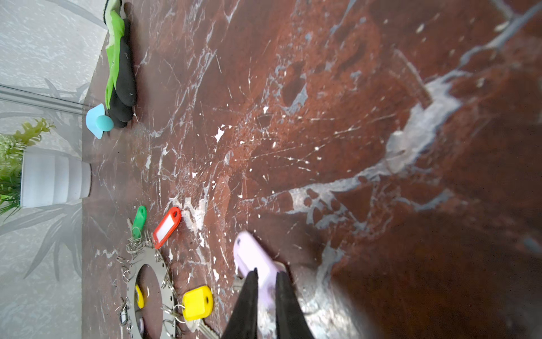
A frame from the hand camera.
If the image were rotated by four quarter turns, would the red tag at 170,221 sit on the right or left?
left
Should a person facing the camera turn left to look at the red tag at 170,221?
no
